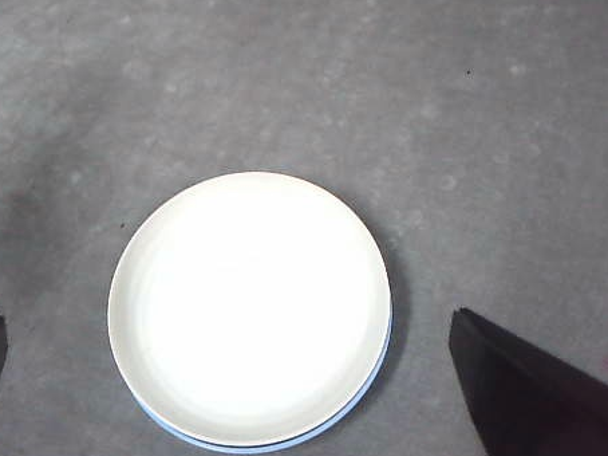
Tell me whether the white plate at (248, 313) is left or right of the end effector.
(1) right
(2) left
1
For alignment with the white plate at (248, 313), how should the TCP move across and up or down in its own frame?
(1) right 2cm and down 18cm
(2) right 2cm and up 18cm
1
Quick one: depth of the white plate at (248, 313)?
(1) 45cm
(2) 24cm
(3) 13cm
1
